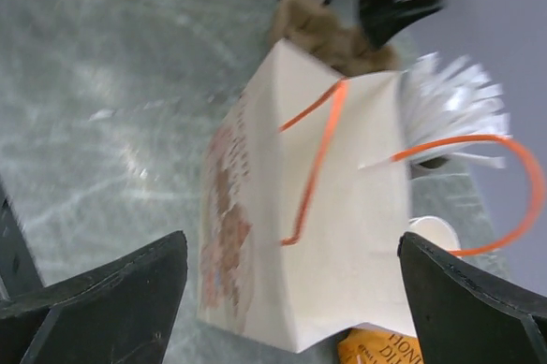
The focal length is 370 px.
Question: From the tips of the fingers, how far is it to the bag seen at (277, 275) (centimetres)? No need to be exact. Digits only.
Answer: 10

